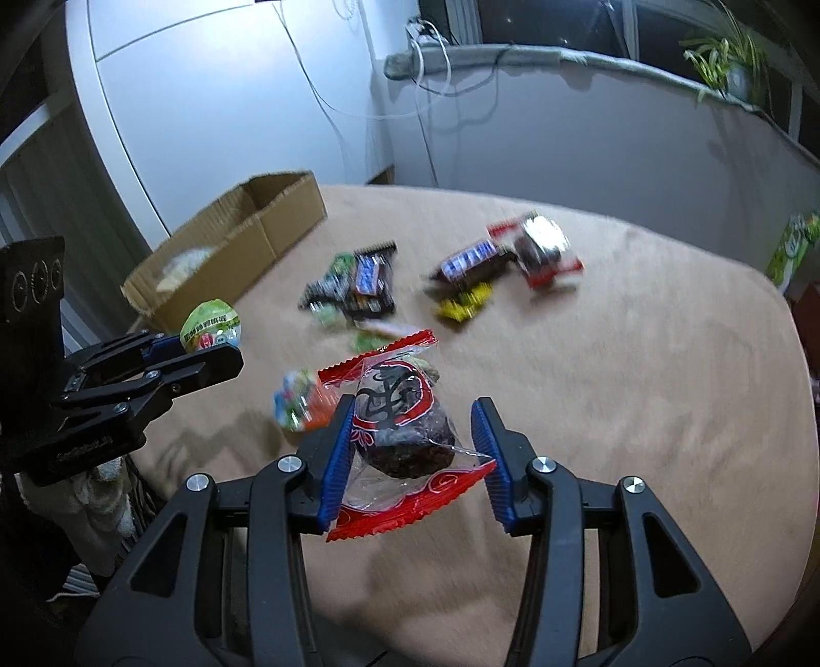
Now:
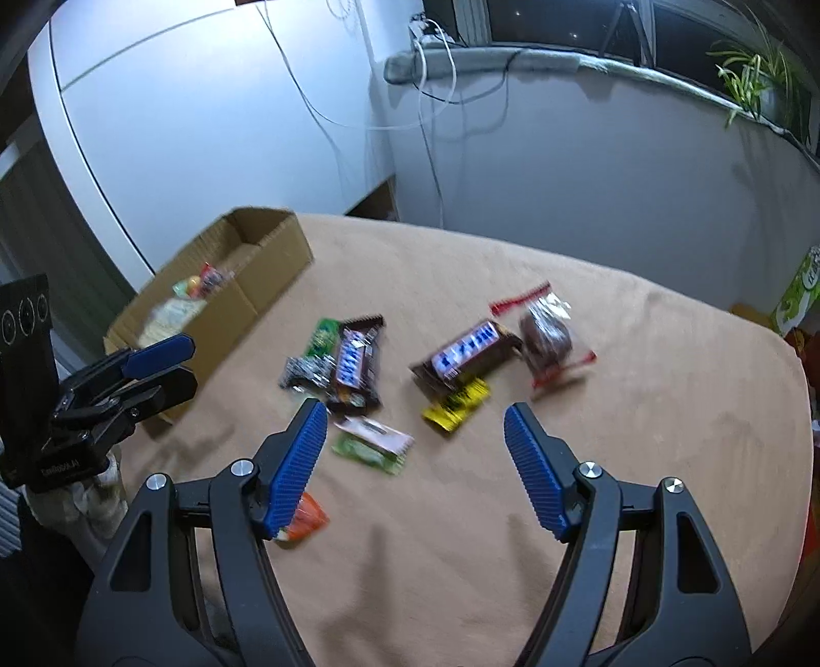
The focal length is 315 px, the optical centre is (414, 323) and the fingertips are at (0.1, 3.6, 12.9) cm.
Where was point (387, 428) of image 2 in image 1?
[401, 327]
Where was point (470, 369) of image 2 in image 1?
[474, 275]
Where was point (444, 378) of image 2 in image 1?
[452, 280]
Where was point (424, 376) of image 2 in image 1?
[434, 280]
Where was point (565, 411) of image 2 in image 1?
[562, 310]
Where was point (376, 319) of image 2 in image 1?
[388, 246]
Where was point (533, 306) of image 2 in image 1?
[526, 227]
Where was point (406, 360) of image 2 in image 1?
[416, 274]
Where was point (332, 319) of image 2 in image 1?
[347, 252]
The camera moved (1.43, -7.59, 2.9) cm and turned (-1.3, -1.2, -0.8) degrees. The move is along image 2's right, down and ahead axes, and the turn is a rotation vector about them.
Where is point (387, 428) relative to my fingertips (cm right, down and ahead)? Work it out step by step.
Match in image 1: (401, 327)
Lens distortion: small
With the camera's turn undone = (401, 327) rotated by (1.3, 1.2, 0.8) degrees = (408, 320)
Disparity in y = 320 - 428 = -108 px
Pixels from centre = 320 - 323 = -3 px
Depth = (focal length * move down - pixels from centre * move ahead) / disparity = (315 * (-7.59) - (-3) * 2.9) / (-108) = (-2390.85 - (-8.7)) / (-108) = -2382.15 / (-108) = 22.1 cm
Right of the camera ≈ -2.0 cm
Down from the camera ≈ 7.6 cm
Offset = (right, down, depth) - fingertips = (-2.0, 7.6, 22.1) - (0.1, 3.6, 12.9) = (-2.1, 4.0, 9.2) cm
Between the fingers? no
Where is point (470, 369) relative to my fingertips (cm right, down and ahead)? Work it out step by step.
Match in image 1: (474, 275)
Lens distortion: small
With the camera's turn undone = (474, 275) rotated by (1.3, 1.2, 0.8) degrees = (482, 268)
Disparity in y = 268 - 369 = -101 px
Pixels from centre = 268 - 323 = -55 px
Depth = (focal length * move down - pixels from centre * move ahead) / disparity = (315 * (-7.59) - (-55) * 2.9) / (-101) = (-2390.85 - (-159.5)) / (-101) = -2231.35 / (-101) = 22.1 cm
Right of the camera = (x - centre x) * depth / focal length = (470 - 414) * 22.1 / 315 = 3.9 cm
Down from the camera = (y - centre y) * depth / focal length = (369 - 323) * 22.1 / 315 = 3.2 cm
Offset = (right, down, depth) - fingertips = (3.9, 3.2, 22.1) - (0.1, 3.6, 12.9) = (3.8, -0.4, 9.2) cm
Between the fingers? no
